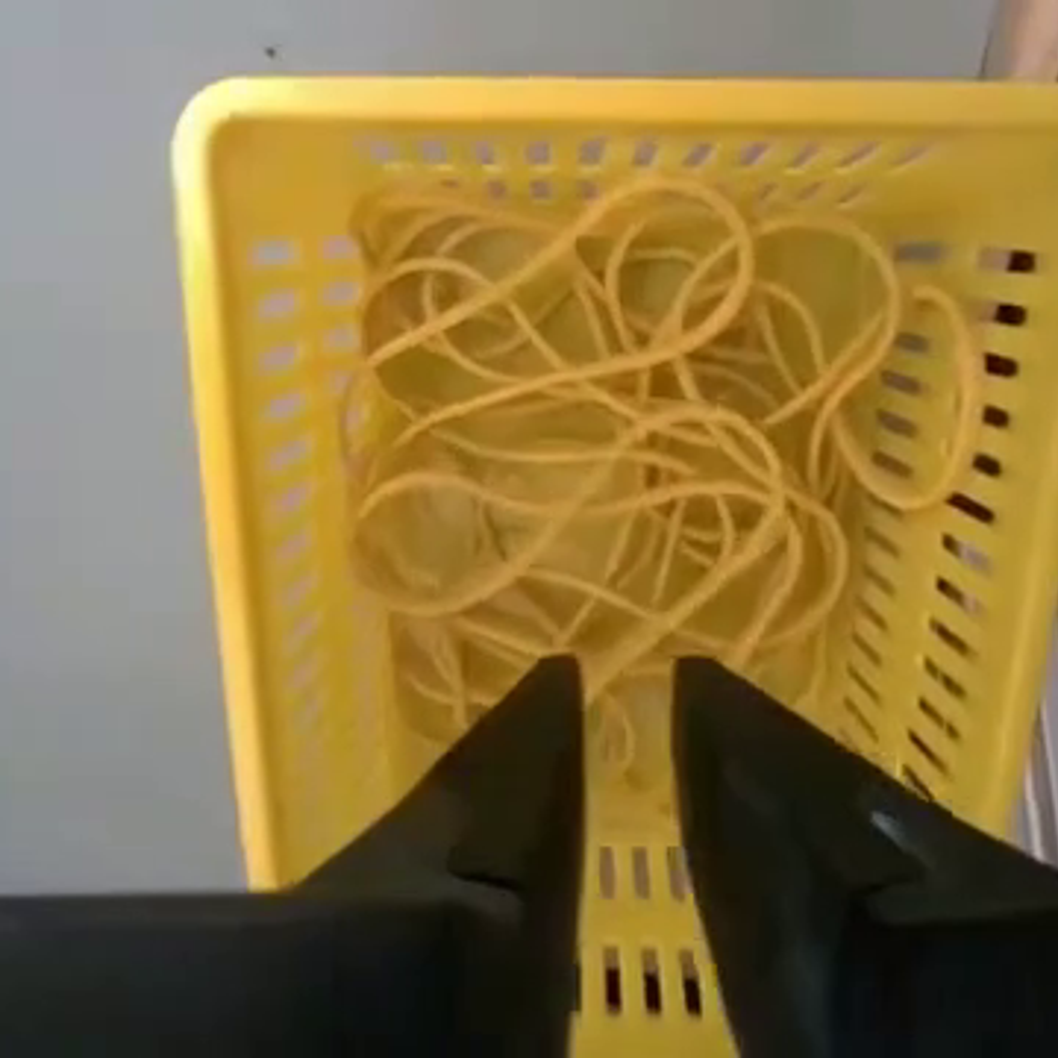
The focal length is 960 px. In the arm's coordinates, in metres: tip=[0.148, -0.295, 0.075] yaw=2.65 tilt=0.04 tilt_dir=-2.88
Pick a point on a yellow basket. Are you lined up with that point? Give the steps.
Yellow basket: pixel (983, 171)
Going straight down, the gripper lands at: (583, 526)
Error right in the image: about 0.049 m
Error up in the image: about 0.058 m
Image right, in the arm's axes = (cos(yaw), sin(yaw)) = (cos(2.65), sin(2.65)) = (-0.882, 0.472)
Image up, in the arm's axes = (-sin(yaw), cos(yaw)) = (-0.472, -0.882)
Move = error right * image right + error up * image up = 0.049 * (-0.882, 0.472) + 0.058 * (-0.472, -0.882) = (-0.071, -0.028) m
Target = tip + move = (0.148, -0.295) + (-0.071, -0.028) = (0.077, -0.323) m
Length of the move = sqrt((-0.071)^2 + (-0.028)^2) = 0.076 m
Lined up (within 0.02 m)? 0.076 >= 0.02, so no
